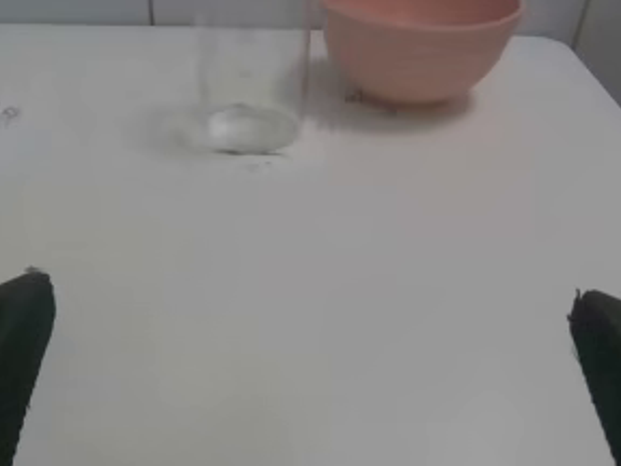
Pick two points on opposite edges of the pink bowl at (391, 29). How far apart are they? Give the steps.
Real span ≈ 12.4 cm
Edge pixels: (326, 34), (509, 34)
Apparent span = 509 - 326 = 183 px
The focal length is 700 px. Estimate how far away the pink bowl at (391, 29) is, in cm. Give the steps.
Depth = focal length × real span / apparent span = 700 × 12.4 / 183 = 47.4 cm
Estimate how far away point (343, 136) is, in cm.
49.7
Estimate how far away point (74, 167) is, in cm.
46.2
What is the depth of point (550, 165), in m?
0.473
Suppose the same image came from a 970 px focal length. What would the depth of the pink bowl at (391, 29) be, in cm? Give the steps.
Depth = focal length × real span / apparent span = 970 × 12.4 / 183 = 65.7 cm
